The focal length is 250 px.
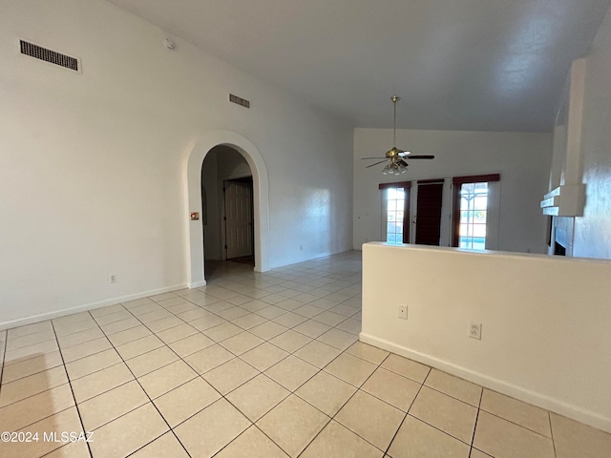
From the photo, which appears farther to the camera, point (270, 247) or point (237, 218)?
point (237, 218)

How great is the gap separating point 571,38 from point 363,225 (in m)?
5.70

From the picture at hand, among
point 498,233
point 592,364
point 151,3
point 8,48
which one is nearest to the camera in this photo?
point 592,364

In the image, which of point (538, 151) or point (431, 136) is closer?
point (538, 151)

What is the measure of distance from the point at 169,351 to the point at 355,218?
648 centimetres

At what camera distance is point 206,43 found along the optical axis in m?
3.77

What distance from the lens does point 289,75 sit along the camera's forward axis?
4539mm

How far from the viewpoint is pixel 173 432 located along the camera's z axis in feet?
4.52

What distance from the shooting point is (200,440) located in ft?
4.36

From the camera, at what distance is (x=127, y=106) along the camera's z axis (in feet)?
10.8

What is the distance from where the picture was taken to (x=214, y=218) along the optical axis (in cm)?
652

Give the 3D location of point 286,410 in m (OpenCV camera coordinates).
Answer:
(-0.11, 1.11, 1.53)

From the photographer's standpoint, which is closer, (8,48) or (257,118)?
(8,48)

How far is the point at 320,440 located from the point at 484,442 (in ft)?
2.82

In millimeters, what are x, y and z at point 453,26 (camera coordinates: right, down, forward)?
(1487, -2032, 2512)

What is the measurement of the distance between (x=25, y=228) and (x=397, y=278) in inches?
150

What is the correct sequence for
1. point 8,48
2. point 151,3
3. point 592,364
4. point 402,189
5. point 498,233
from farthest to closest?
point 402,189 > point 498,233 > point 151,3 > point 8,48 > point 592,364

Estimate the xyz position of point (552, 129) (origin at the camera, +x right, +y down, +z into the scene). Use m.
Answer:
(4.84, -1.96, 4.92)

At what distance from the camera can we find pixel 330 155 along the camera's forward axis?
22.1 ft

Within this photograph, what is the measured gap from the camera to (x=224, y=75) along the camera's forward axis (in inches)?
168

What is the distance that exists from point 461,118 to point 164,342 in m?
6.25

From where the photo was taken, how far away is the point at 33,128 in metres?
2.67

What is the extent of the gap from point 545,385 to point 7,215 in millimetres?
4755
